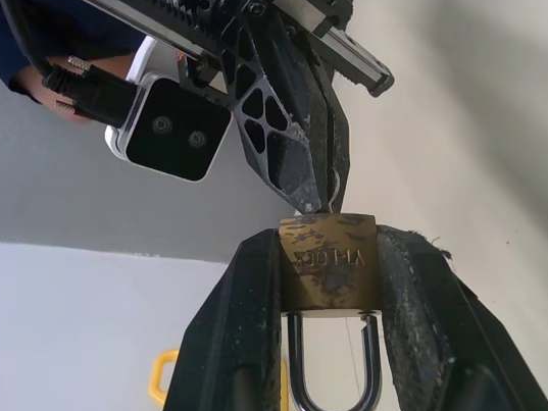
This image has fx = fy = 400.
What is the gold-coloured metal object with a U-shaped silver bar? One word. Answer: Padlock
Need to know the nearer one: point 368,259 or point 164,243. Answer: point 368,259
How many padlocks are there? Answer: There is one padlock.
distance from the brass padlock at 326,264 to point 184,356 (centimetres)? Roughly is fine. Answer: ~4 centimeters
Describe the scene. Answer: A black gripper holds a worn brass padlock between its two fingers, with the silver shackle pointing toward the bottom of the photo. Behind it are pale and grey surfaces, with a yellow object partly hidden behind the left finger. A device with a black face and a light rim is at the upper left, near someone's arm.
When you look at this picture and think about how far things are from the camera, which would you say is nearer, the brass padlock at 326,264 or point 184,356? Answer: point 184,356
